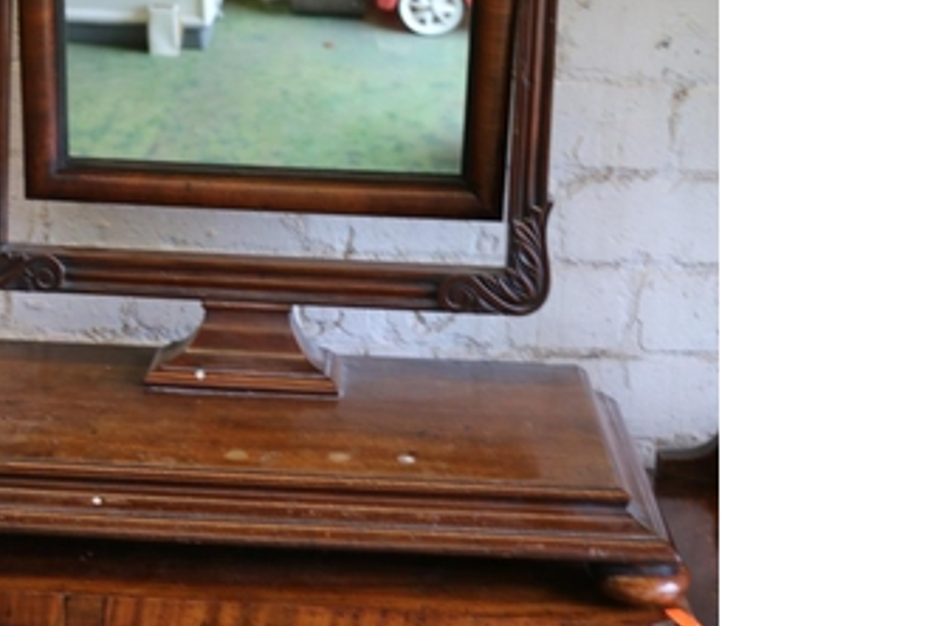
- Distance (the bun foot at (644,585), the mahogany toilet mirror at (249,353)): 39 cm
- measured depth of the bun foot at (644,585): 179 cm
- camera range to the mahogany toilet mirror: 197 cm
